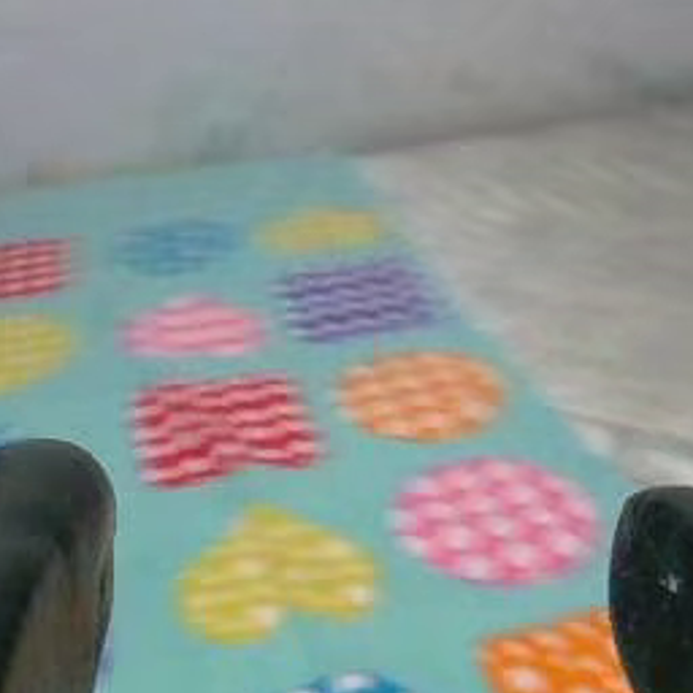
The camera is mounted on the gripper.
Tell me if the yellow heart located at x=277, y=564 would slide into a 2 inches opening without touching the sides.

No

What distance is the yellow heart located at x=277, y=564 from the camera at, in inches? No need to be exact. Reply in plain English.

Estimated at 27 inches.

